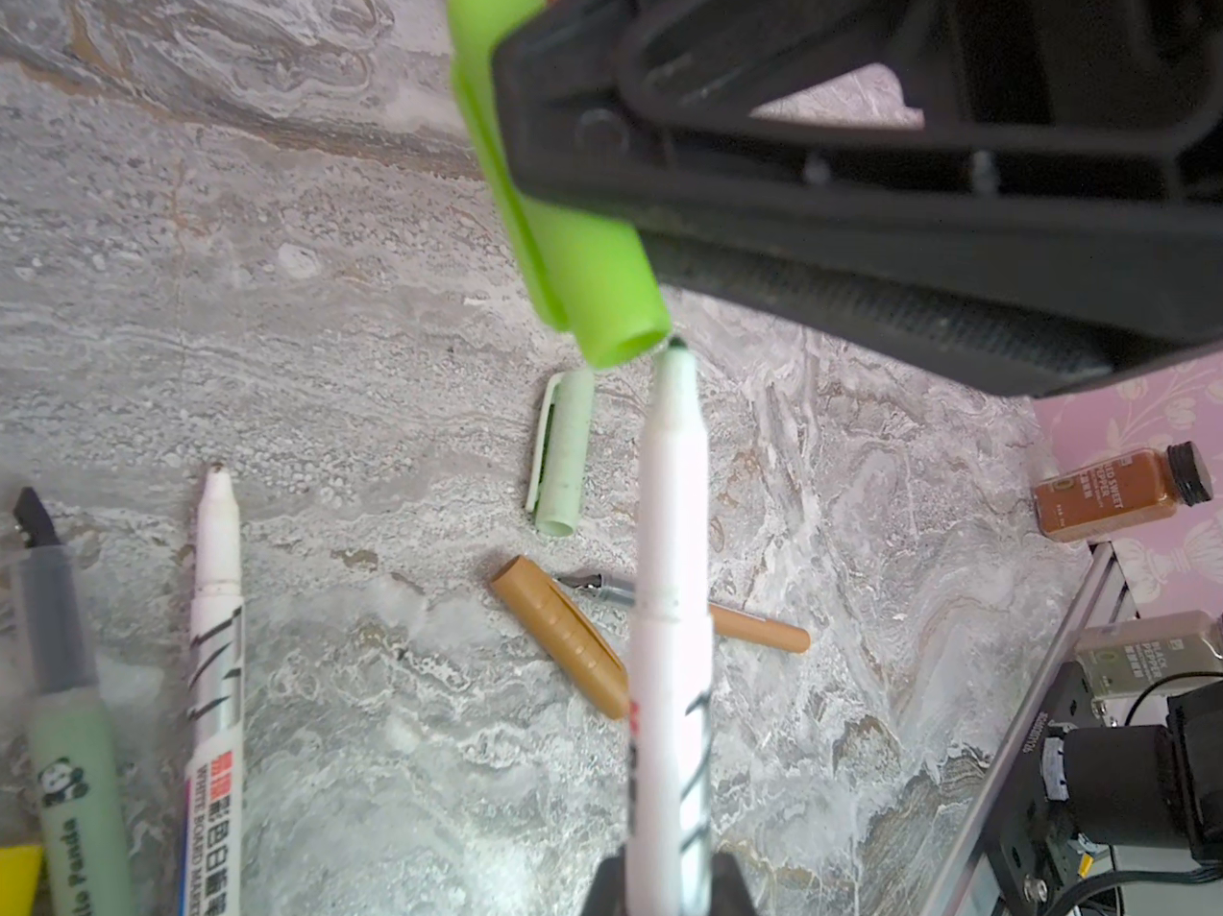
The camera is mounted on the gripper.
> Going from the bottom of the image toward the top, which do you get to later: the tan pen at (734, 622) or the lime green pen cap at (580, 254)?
the lime green pen cap
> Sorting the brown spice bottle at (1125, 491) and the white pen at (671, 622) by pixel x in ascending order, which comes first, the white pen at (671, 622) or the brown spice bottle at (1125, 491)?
the white pen
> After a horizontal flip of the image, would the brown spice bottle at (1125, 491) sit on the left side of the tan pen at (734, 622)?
yes
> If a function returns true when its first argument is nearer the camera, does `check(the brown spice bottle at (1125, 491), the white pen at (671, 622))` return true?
no
